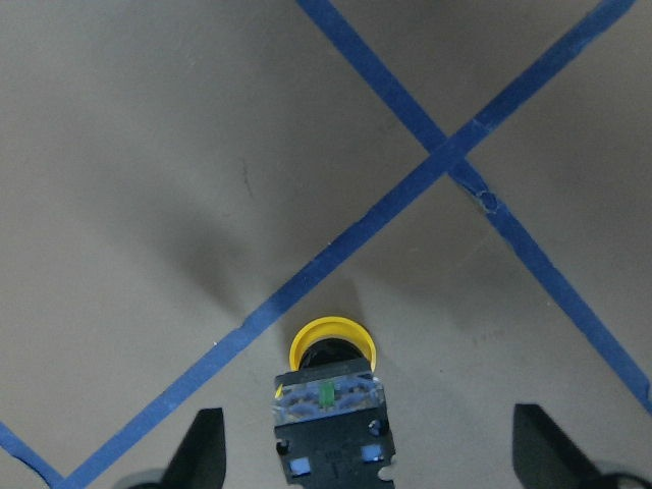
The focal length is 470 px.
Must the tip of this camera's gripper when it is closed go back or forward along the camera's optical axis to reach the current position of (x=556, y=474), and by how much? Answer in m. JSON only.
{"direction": "back", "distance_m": 0.044}

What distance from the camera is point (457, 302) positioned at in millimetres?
214

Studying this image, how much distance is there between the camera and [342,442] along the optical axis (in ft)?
0.481

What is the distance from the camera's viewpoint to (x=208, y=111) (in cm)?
19.8

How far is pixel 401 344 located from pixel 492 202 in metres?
0.076

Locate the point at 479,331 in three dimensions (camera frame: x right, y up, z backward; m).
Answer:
(0.069, -0.039, -0.217)

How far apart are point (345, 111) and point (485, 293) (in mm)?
102

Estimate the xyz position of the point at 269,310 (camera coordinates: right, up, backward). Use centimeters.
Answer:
(-2.7, -2.9, -21.4)

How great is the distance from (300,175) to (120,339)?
11.1cm

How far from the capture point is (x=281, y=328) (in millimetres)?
216

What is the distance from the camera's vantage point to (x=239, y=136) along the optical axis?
0.657 ft

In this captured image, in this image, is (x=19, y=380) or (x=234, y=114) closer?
(x=234, y=114)

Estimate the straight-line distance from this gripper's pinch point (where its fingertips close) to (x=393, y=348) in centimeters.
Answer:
6.2

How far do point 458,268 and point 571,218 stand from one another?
0.175ft

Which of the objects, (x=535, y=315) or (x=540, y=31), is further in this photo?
(x=535, y=315)

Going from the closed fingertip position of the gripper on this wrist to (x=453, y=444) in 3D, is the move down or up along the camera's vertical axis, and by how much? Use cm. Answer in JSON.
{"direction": "down", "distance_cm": 3.8}

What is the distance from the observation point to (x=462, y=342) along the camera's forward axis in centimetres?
21.8

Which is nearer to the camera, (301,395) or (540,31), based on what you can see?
(301,395)

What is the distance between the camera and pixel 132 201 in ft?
0.672

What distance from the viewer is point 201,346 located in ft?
0.713

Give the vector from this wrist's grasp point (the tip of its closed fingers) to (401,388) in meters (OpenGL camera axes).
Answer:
(0.022, -0.009, -0.062)

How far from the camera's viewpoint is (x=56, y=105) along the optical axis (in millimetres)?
197

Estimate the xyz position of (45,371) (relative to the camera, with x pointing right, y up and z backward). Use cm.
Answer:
(-13.2, -5.8, -21.9)

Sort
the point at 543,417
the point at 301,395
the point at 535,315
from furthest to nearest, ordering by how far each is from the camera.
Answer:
the point at 535,315 > the point at 301,395 > the point at 543,417

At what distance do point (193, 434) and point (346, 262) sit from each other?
0.103m

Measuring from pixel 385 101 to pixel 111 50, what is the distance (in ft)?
0.376

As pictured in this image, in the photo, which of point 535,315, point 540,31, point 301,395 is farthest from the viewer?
point 535,315
